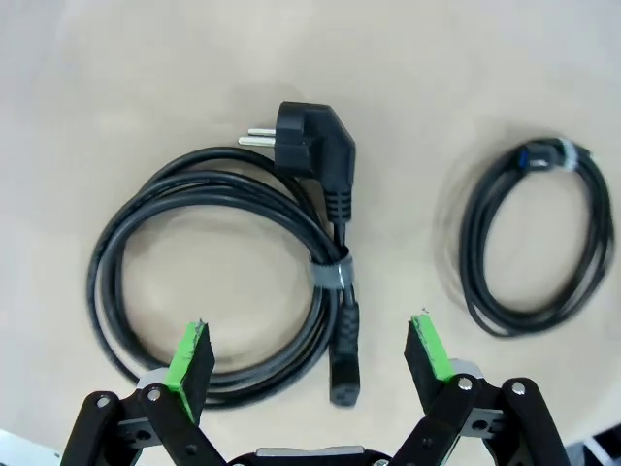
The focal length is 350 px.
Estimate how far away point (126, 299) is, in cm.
19.3
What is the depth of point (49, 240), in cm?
17.7
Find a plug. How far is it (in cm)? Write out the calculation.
Position in the image: (313, 146)
Opposite edges: (297, 176), (341, 123)
Size in pixels = sqrt((341 - 297)^2 + (176 - 123)^2) = 69 px
Physical size ≈ 3.2 cm
Distance = focal length * physical size / size in pixels = 350 * 3.2 / 69 = 16.2 cm
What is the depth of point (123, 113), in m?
0.166
